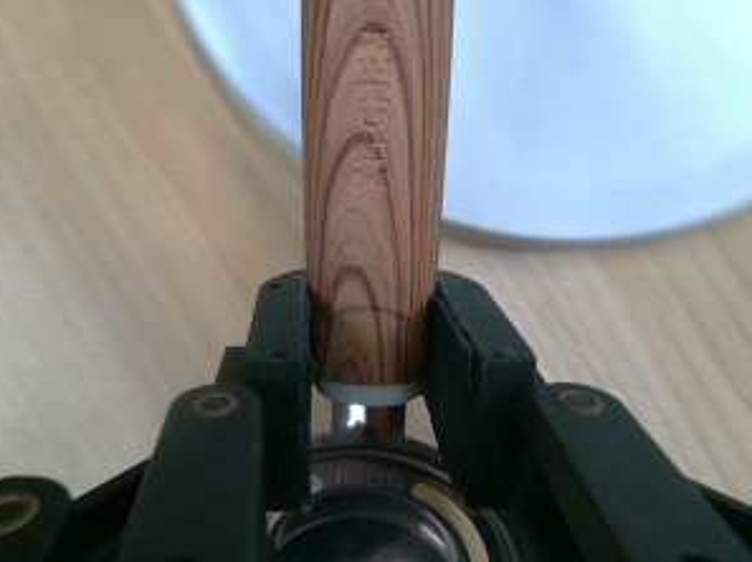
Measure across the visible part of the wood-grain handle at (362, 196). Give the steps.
True span ~ 2.2 cm
Endpoints: (305, 196), (441, 196)
Span in pixels = 441 - 305 = 136 px
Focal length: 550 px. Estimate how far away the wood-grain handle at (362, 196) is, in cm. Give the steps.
Depth = focal length * true span / span in pixels = 550 * 2.2 / 136 = 8.9 cm
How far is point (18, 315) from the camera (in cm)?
14.2
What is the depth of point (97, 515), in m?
0.064
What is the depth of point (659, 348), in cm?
13.8
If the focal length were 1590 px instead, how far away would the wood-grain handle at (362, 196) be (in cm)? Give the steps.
Depth = focal length * true span / span in pixels = 1590 * 2.2 / 136 = 25.7 cm
